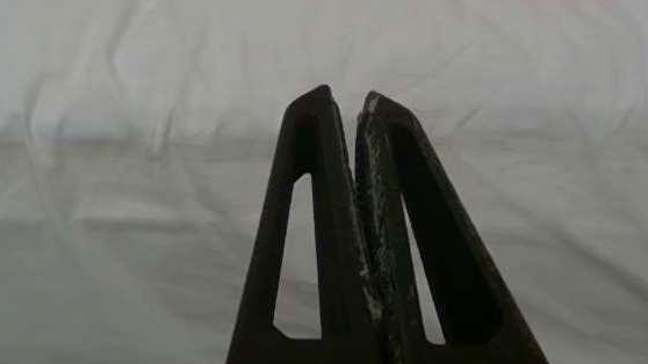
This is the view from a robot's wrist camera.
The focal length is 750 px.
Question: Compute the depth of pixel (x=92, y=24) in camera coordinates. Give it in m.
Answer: About 0.411 meters.

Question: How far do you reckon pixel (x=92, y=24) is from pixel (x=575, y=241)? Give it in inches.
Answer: About 11.4 inches.

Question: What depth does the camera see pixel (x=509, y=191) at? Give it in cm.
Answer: About 39.8 centimeters.

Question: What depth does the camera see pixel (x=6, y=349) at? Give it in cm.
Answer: About 45.6 centimeters.

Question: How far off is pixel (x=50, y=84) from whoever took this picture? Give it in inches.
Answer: About 15.3 inches.

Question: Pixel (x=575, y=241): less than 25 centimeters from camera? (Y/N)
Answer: N.

